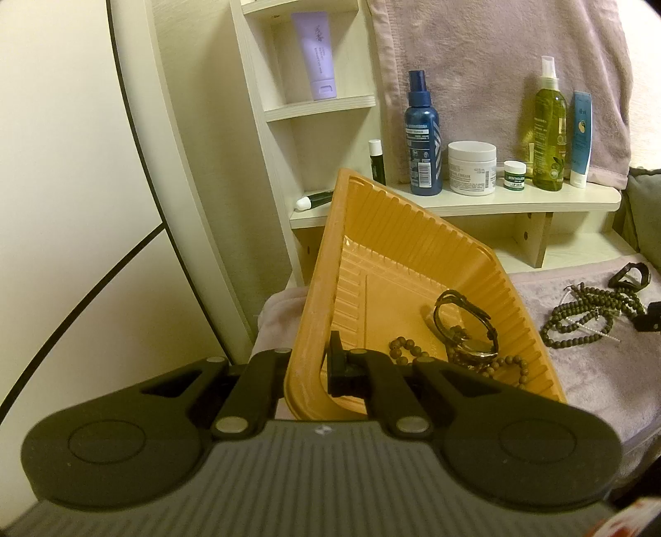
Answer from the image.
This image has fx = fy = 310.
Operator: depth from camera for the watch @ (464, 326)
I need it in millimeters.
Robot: 294 mm
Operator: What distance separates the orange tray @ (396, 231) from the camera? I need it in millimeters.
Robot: 325 mm
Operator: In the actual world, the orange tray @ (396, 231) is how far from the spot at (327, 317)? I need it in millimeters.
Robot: 218 mm
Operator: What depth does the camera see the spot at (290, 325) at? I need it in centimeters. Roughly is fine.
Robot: 34 cm
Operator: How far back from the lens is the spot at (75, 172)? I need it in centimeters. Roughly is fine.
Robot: 26 cm
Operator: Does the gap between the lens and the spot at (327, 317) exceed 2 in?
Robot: yes
